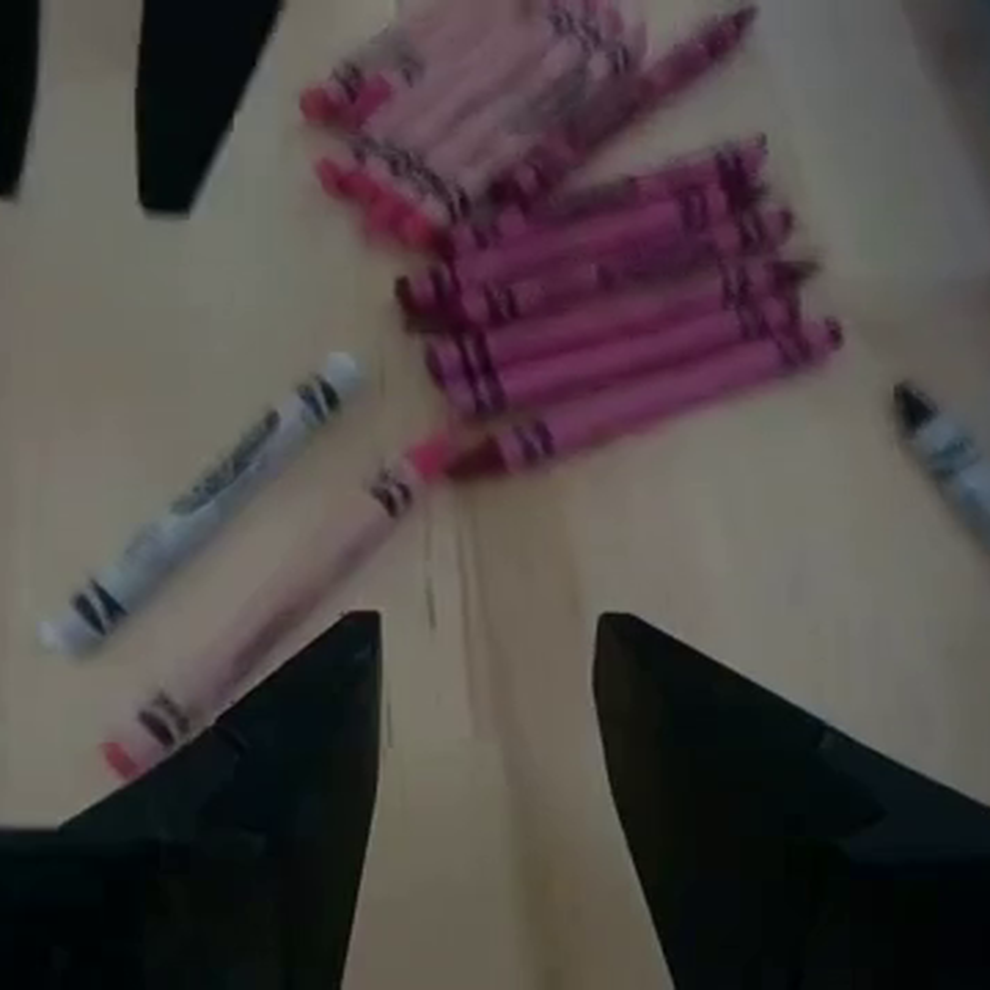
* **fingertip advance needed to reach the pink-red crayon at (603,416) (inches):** 3.3
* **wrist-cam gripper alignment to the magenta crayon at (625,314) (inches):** right 1.4; up 1.1
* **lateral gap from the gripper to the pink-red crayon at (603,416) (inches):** right 1.1
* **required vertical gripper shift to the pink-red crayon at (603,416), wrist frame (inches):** up 0.4
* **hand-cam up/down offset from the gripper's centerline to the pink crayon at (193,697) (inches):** down 1.4
